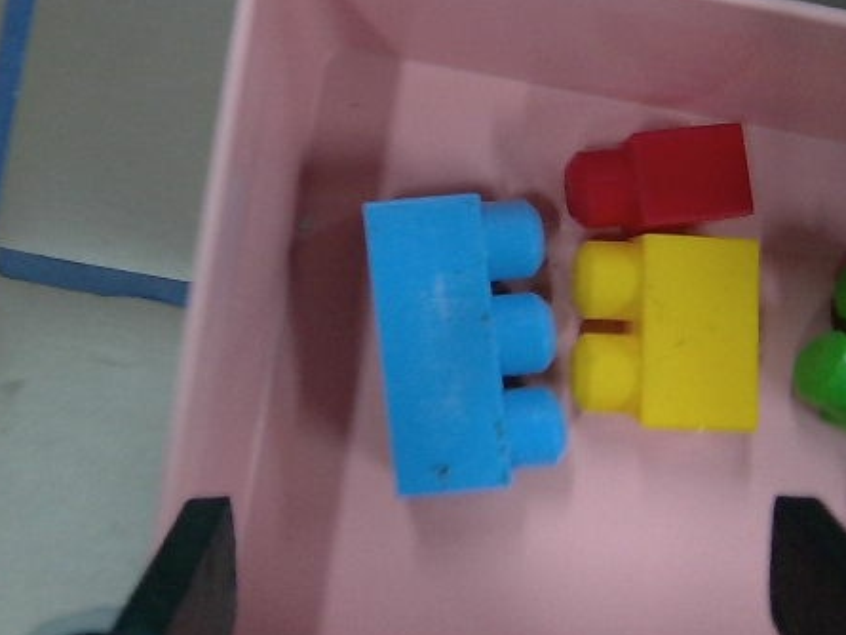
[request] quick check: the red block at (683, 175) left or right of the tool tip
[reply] right
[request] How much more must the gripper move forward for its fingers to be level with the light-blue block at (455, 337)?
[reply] 12.4 cm
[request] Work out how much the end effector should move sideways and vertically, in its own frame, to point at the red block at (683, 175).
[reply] right: 6.8 cm, then up: 4.8 cm
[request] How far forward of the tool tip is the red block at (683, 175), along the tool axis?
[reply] 14.3 cm
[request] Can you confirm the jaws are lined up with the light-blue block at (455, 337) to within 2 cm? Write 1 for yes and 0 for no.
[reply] 1
